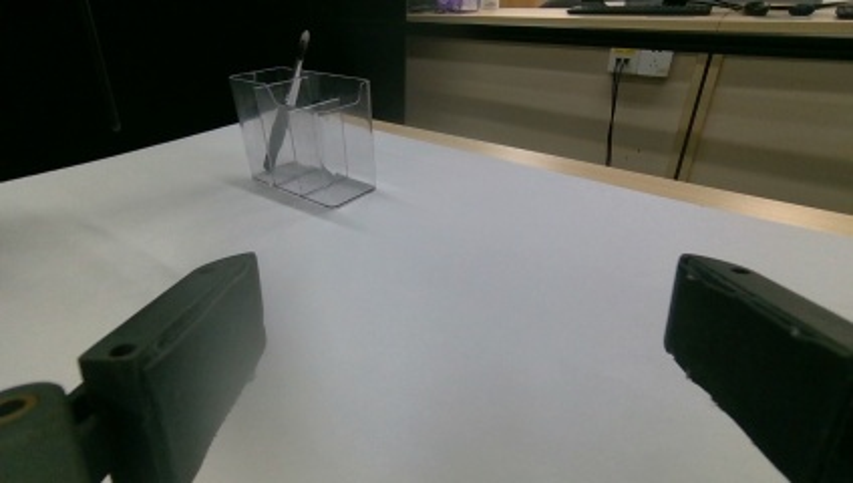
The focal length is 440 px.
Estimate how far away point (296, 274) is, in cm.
30.1
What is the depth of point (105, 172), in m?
0.476
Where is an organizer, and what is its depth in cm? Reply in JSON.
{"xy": [306, 121], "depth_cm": 35.4}
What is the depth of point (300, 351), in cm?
24.0
